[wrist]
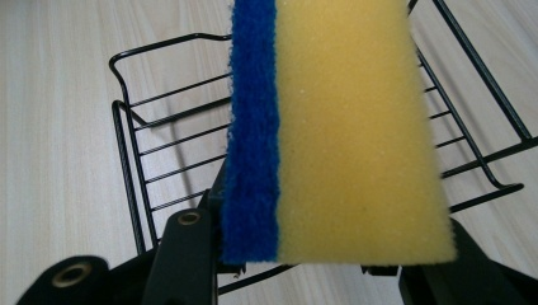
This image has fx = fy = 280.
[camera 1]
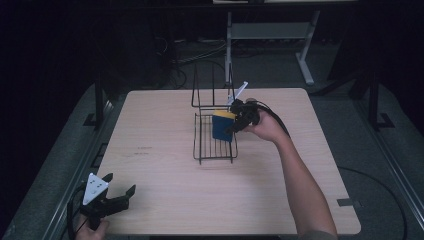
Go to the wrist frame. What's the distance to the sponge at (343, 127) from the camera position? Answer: about 6.3 cm
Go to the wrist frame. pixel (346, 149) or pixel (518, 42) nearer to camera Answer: pixel (346, 149)
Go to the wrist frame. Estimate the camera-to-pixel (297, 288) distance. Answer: about 17.6 cm
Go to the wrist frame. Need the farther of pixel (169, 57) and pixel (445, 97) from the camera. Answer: pixel (169, 57)
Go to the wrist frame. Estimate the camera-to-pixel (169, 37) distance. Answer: about 23.5 cm
